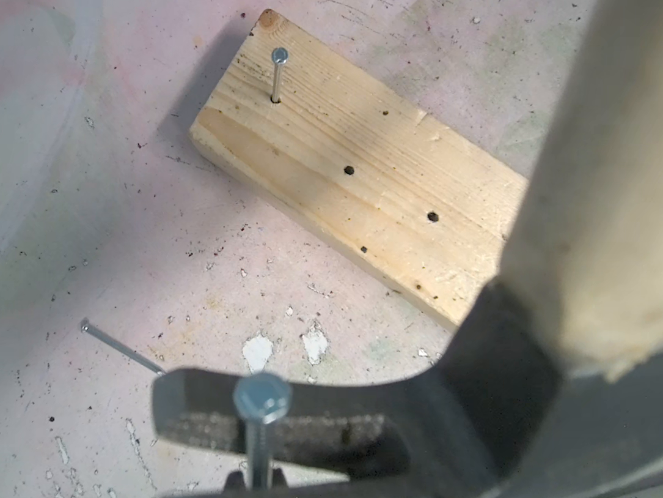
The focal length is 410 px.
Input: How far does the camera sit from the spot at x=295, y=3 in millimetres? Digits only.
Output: 260
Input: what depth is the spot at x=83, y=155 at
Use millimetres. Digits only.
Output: 236
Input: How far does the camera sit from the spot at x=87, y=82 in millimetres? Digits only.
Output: 238
